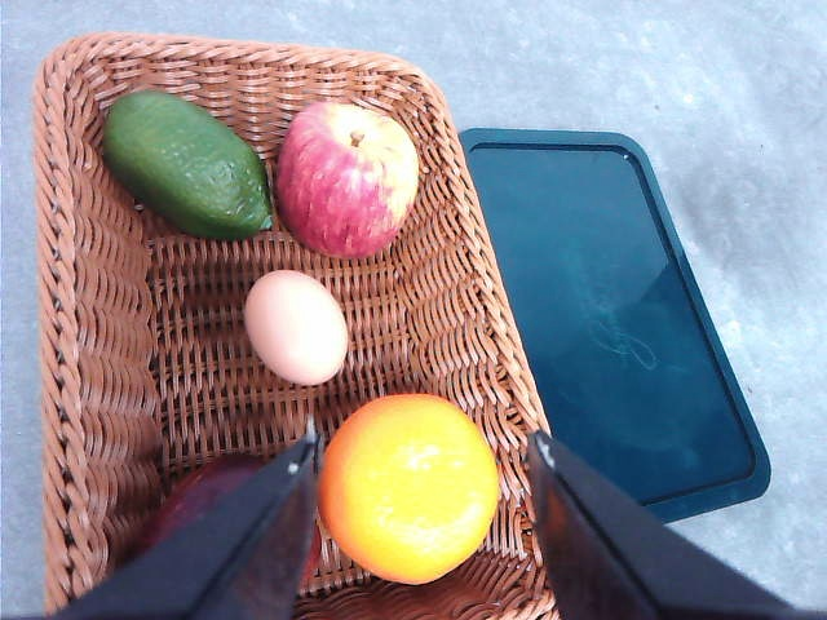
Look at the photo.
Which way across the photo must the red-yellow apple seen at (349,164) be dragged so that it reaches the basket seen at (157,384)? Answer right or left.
Left.
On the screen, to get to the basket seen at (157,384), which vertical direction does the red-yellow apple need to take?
Down.
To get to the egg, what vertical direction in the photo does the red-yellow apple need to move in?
Down.
